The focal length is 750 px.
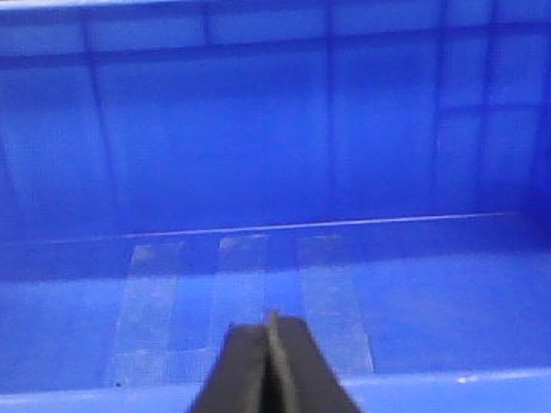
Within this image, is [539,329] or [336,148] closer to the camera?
[539,329]

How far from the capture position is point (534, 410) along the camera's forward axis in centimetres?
15.0

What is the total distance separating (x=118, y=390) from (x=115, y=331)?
10.64 inches

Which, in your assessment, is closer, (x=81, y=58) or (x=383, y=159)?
(x=81, y=58)

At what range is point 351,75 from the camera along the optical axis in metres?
0.44

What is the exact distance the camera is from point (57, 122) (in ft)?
1.47

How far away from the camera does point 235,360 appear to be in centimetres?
9.9

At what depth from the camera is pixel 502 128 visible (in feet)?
1.52

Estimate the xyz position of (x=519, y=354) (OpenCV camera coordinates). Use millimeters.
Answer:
(123, 75, 390)

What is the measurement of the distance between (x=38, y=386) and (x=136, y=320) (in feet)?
0.21

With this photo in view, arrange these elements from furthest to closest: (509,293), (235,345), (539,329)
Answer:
(509,293)
(539,329)
(235,345)

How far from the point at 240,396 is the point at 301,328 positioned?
0.02 m

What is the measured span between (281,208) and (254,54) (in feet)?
0.35

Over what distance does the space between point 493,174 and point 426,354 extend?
143 millimetres

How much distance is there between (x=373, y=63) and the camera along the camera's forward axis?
43.7cm

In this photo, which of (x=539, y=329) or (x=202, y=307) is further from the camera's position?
(x=202, y=307)

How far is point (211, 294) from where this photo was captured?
0.44 m

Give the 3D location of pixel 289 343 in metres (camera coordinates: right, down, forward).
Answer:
(0.002, 0.019, 0.105)

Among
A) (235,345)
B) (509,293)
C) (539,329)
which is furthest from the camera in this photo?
(509,293)

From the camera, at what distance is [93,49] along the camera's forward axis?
0.42m

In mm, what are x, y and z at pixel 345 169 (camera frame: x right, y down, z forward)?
(44, -23, 474)

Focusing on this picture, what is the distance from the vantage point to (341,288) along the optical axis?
0.44m

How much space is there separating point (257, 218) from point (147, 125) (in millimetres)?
95
